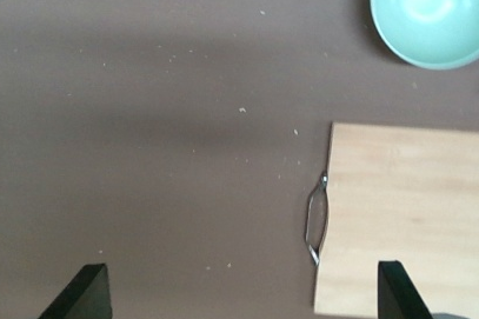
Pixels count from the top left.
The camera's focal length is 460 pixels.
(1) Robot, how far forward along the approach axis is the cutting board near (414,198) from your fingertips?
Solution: 340 millimetres
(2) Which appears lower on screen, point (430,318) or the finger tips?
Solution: point (430,318)
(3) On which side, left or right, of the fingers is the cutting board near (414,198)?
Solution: right
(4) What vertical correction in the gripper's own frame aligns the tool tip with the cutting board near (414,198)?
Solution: down by 88 millimetres
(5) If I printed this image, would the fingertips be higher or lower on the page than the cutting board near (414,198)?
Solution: lower
